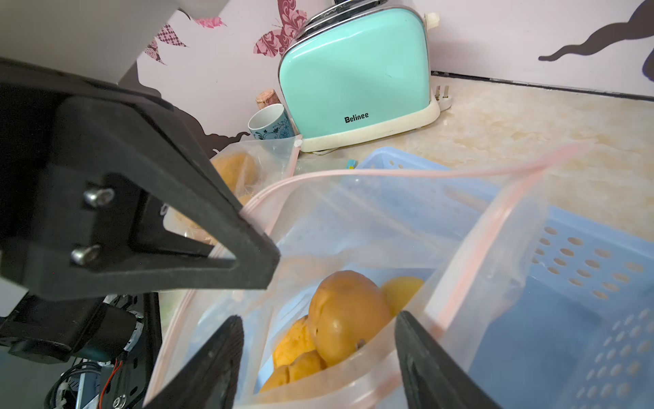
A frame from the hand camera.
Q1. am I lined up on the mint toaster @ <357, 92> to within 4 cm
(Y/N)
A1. N

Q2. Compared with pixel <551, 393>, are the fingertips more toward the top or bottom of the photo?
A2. The fingertips are closer to the top edge than pixel <551, 393>.

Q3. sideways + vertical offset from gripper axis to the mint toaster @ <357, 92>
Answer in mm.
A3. Aligning the claw with the mint toaster @ <357, 92> in the gripper frame takes 62 mm right and 62 mm up.

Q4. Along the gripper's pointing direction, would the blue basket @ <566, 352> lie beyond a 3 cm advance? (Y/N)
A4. Y

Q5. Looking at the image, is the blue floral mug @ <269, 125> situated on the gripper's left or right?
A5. Left, as far as I can tell.

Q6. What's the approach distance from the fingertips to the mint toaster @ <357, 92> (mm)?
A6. 355 mm or so.

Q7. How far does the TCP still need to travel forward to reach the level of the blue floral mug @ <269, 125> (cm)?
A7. The blue floral mug @ <269, 125> is 37.1 cm ahead.

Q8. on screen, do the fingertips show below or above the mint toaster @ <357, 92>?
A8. In the picture, the fingertips are below the mint toaster @ <357, 92>.

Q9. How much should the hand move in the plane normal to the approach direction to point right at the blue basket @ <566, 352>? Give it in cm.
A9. In the gripper's frame, pointing the fingers straight at the blue basket @ <566, 352> calls for a shift of 20.2 cm right and 10.3 cm down.

